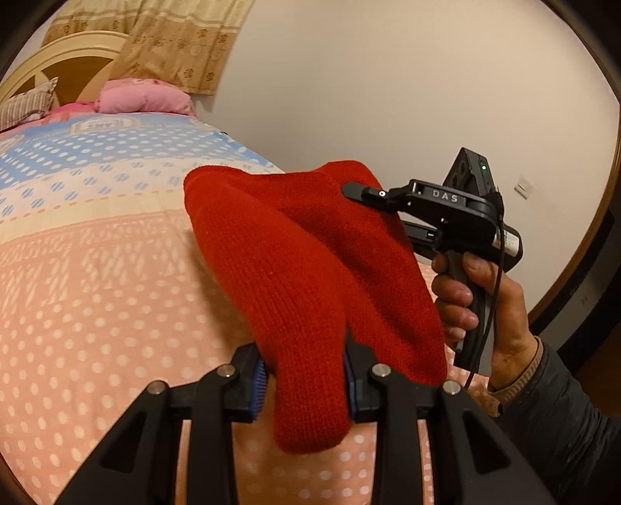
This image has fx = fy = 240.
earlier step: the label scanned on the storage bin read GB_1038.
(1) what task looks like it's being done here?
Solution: handling or folding a knitted garment
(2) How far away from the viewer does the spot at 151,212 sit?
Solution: ~292 mm
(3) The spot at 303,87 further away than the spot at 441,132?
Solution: yep
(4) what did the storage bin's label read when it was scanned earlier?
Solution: GB_1038
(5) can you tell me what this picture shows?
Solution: a hand-held gripper and the camera's own gripper are holding a red knitted item in a bedroom, with a bed covered in a patterned spread behind it.
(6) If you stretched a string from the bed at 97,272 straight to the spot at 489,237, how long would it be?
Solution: ~366 mm
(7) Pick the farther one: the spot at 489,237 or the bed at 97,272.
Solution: the bed at 97,272
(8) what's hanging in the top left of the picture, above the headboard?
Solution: it's a beige and tan patterned curtain.
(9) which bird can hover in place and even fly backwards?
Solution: a hummingbird can do that.
